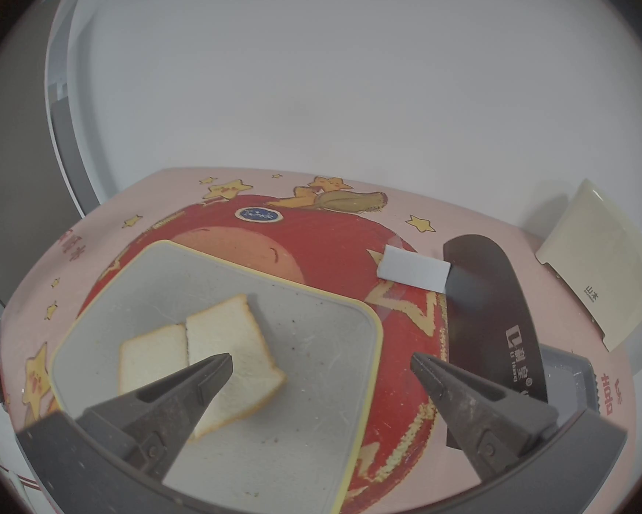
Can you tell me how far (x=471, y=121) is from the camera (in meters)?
0.214

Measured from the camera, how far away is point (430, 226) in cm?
24.3

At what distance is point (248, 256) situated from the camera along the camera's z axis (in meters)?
0.181

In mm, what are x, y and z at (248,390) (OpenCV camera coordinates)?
(-40, 72, 86)

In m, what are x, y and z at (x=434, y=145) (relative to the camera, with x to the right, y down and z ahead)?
(0.189, -0.188, 0.262)

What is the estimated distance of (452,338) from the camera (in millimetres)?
114

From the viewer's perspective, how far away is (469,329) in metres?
0.100

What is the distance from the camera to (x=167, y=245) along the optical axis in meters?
0.184

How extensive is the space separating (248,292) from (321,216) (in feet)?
0.455

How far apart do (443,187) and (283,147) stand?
0.313 m

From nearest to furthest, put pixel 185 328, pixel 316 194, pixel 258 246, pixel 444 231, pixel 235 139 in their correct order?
pixel 185 328
pixel 258 246
pixel 444 231
pixel 316 194
pixel 235 139

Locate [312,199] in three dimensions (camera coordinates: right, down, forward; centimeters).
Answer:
(-1.3, -8.5, 27.7)

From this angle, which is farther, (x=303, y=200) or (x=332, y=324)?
(x=303, y=200)

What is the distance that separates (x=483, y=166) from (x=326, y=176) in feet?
0.959

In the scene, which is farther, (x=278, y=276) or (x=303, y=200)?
(x=303, y=200)

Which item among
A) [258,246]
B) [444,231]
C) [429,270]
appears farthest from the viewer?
[444,231]

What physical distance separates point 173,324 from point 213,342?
0.049 metres

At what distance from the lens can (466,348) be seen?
9.6cm

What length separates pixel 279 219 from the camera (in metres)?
0.233

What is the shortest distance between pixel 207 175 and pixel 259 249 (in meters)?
0.305

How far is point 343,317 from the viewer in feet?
0.442

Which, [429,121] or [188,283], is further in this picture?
[429,121]

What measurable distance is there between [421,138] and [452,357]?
319 millimetres
